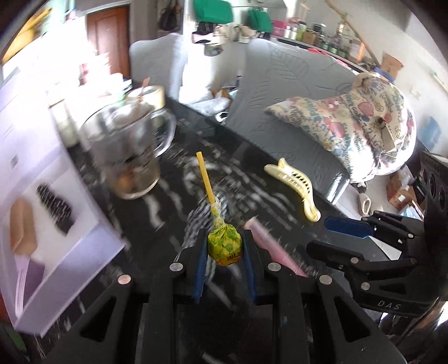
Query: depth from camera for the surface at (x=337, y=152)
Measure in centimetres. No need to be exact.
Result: 28 centimetres
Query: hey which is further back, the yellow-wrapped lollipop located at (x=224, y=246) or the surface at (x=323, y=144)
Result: the surface at (x=323, y=144)
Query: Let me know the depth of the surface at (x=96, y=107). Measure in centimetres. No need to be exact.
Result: 29 centimetres
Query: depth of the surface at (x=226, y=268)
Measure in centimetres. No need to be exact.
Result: 17 centimetres
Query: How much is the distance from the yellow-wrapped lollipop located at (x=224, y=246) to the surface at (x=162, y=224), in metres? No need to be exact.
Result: 0.12 metres
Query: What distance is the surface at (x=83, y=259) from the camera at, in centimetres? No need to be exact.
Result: 12 centimetres
